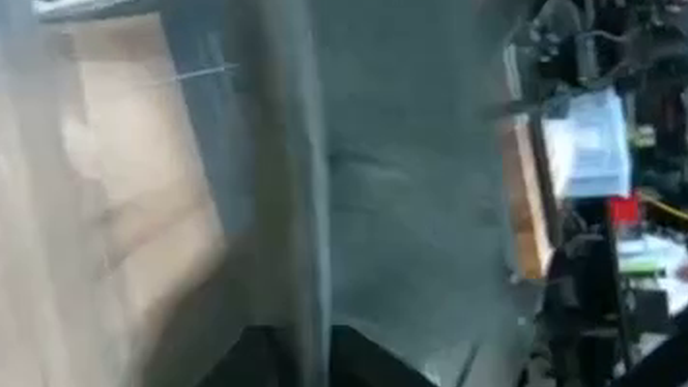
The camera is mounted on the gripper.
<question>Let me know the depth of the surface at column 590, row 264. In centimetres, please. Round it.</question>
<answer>Seen from the camera, the surface at column 590, row 264 lies at a depth of 432 centimetres.</answer>
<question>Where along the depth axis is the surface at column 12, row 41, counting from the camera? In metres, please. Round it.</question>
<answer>The depth of the surface at column 12, row 41 is 0.27 metres.</answer>
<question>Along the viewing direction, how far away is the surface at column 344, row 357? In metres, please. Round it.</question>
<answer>Along the camera's viewing axis, the surface at column 344, row 357 is 0.09 metres out.</answer>
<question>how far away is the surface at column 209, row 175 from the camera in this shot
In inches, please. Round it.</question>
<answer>In this image, the depth of the surface at column 209, row 175 is roughly 15 inches.</answer>
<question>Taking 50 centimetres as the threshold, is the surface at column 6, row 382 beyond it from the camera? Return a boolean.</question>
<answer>False</answer>
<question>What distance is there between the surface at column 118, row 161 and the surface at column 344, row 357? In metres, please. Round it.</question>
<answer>The surface at column 344, row 357 lies at a distance from the surface at column 118, row 161 of about 0.26 metres.</answer>
